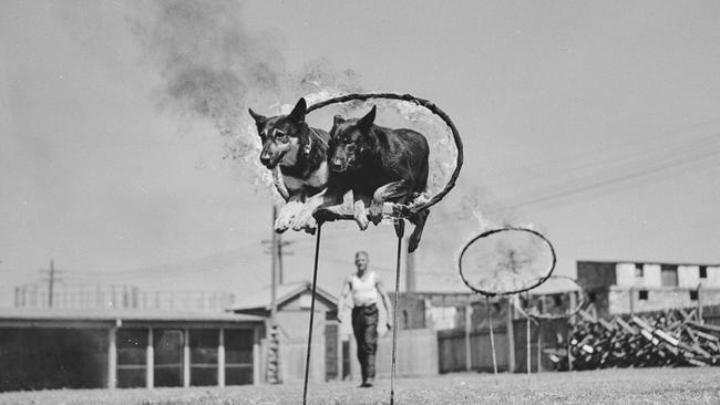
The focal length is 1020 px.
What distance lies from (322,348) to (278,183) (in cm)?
3058

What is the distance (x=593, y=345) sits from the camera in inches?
1175

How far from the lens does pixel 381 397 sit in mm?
12719

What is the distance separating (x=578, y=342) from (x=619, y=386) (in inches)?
695

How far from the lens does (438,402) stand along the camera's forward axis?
11.0m

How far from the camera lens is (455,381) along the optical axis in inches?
771

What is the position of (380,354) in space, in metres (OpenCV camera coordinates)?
(0.82, 6.11, 41.06)

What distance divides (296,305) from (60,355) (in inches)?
540

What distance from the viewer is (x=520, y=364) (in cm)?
3394

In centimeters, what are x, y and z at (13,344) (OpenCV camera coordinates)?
(-1395, 574, 4128)

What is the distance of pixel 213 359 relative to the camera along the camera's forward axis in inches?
1775

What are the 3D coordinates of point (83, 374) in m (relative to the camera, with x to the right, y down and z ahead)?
(-11.59, 7.22, 42.94)

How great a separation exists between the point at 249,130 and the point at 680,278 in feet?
160

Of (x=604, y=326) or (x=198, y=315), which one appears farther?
(x=198, y=315)

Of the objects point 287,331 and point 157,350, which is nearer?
point 157,350

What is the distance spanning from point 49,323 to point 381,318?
2563 cm

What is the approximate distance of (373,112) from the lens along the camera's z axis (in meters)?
9.74

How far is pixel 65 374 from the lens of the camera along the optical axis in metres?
42.8

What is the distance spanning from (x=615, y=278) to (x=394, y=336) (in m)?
42.8

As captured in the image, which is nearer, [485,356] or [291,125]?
[291,125]

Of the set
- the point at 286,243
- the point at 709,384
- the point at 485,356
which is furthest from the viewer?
the point at 286,243

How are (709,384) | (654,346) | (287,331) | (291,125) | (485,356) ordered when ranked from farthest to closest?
(287,331) → (485,356) → (654,346) → (709,384) → (291,125)

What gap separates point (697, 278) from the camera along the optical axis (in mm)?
57438
